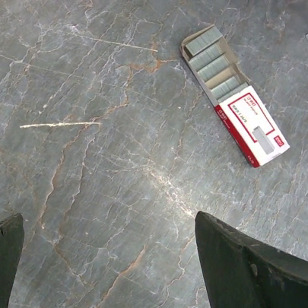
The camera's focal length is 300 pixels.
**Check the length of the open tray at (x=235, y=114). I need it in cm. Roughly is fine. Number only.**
14

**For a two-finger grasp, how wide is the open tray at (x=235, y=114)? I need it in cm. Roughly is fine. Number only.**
4

